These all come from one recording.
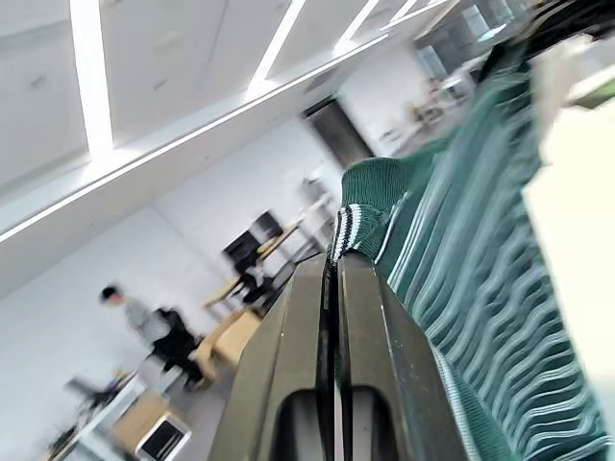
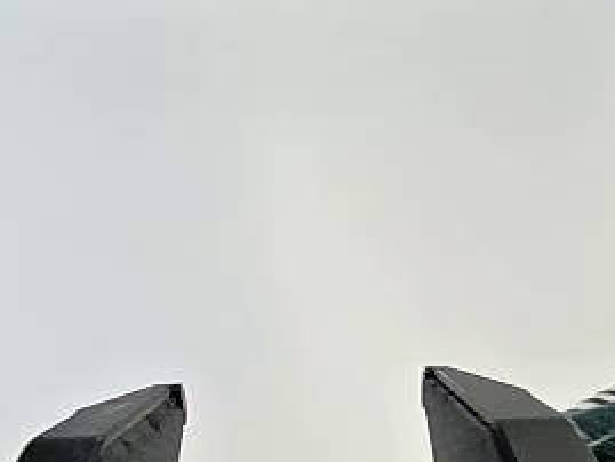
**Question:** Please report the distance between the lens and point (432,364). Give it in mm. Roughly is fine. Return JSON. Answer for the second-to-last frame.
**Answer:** {"value_mm": 58}

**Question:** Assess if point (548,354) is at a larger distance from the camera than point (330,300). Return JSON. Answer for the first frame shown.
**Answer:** {"value": true}

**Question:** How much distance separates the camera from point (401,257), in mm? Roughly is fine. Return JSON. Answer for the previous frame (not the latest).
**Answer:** {"value_mm": 128}

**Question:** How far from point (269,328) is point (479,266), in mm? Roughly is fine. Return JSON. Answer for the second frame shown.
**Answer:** {"value_mm": 78}

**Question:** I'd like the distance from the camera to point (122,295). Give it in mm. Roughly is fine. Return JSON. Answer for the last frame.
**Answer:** {"value_mm": 210}

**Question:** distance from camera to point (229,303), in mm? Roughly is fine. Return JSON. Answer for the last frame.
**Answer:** {"value_mm": 210}

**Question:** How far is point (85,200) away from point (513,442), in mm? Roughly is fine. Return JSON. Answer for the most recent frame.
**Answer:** {"value_mm": 209}

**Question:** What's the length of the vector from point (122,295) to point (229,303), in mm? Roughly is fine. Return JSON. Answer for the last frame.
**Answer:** {"value_mm": 33}

